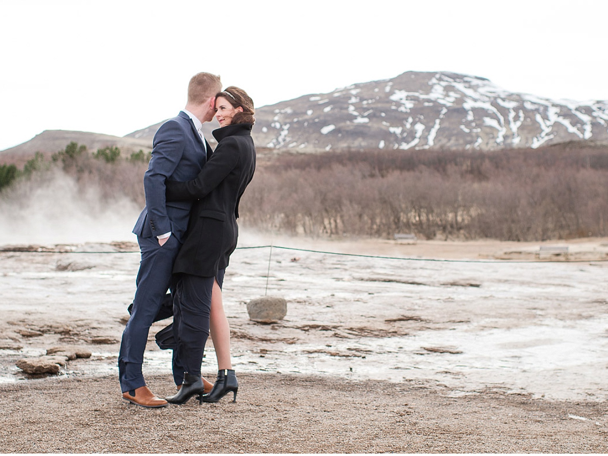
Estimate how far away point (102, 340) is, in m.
7.914
